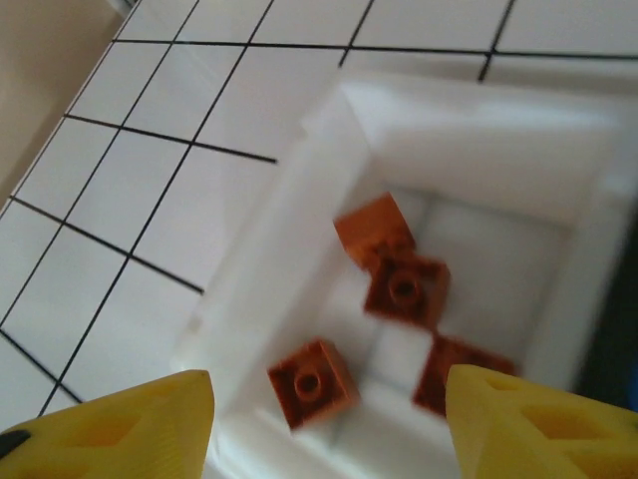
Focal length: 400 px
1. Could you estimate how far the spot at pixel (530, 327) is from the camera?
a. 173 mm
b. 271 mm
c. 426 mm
a.
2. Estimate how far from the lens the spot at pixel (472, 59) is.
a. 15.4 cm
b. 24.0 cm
b.
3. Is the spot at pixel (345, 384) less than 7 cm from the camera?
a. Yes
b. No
b.
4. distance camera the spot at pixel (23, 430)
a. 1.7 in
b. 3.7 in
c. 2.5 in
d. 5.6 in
c.
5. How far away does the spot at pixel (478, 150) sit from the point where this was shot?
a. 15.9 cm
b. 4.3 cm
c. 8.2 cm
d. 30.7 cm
a.
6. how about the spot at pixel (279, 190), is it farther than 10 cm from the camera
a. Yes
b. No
a.
